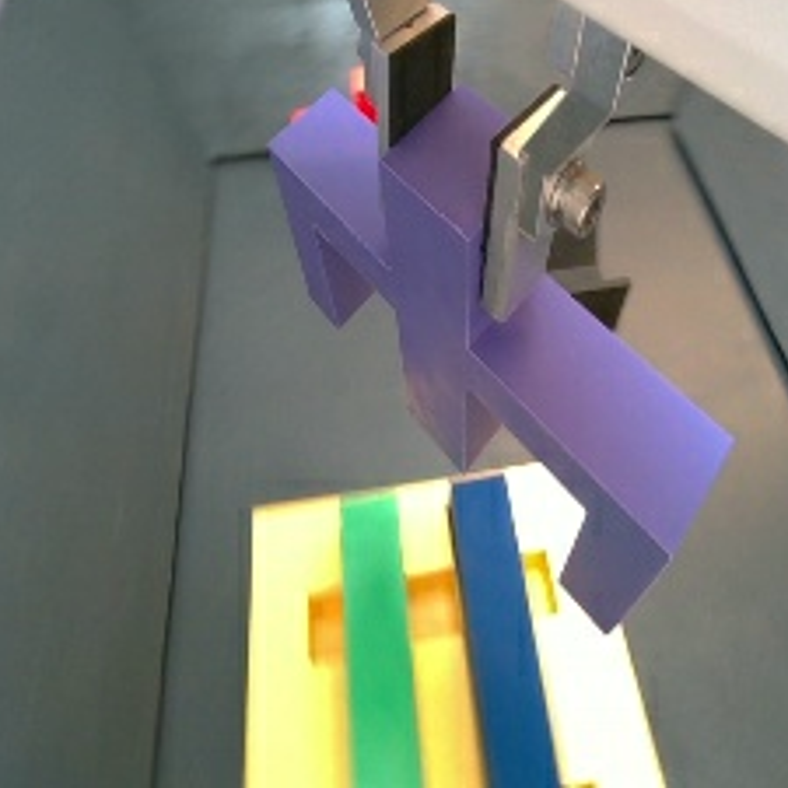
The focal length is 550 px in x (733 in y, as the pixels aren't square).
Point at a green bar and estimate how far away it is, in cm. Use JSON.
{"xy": [394, 646], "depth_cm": 30.8}
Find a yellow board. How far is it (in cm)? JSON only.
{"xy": [295, 681], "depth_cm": 32.6}
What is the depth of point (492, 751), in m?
0.288
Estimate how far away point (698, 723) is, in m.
0.367
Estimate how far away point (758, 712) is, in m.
0.370
